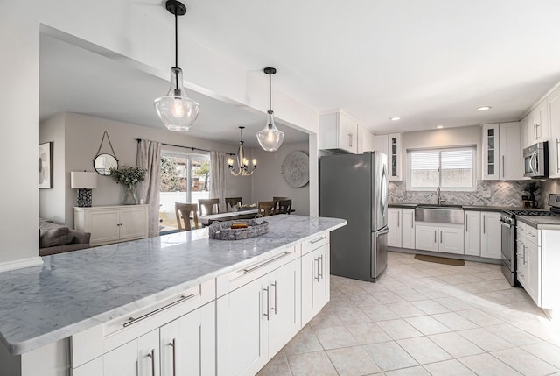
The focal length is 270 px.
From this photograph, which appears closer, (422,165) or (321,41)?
(321,41)

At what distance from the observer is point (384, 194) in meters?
3.96

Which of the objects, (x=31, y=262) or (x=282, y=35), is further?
(x=282, y=35)

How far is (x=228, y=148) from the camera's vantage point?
23.3 ft

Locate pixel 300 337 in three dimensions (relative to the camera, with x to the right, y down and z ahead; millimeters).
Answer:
(176, 1281, 2305)

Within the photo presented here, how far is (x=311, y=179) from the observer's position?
4.07 metres

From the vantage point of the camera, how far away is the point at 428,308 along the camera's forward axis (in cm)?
285

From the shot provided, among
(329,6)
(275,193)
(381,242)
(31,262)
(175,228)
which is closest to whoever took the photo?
(31,262)

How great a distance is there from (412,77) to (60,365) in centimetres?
334

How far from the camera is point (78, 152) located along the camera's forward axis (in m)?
4.41

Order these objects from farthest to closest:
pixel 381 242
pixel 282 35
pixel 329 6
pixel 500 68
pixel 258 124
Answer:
pixel 258 124
pixel 381 242
pixel 500 68
pixel 282 35
pixel 329 6

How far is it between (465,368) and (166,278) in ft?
7.07

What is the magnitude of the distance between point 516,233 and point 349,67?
116 inches

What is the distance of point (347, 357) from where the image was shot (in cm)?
205

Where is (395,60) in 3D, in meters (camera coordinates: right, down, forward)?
(1.04, -1.15, 2.42)

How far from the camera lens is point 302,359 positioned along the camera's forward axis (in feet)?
6.61

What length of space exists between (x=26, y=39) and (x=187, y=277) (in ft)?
4.28

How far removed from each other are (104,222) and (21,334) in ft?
14.1

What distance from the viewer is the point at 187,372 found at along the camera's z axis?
1.21 meters

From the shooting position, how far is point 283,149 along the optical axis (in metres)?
7.20

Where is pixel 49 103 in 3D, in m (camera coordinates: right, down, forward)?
(-3.26, -1.19, 3.81)

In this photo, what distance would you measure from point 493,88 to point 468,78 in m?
0.54

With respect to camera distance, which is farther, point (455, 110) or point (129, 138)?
point (129, 138)
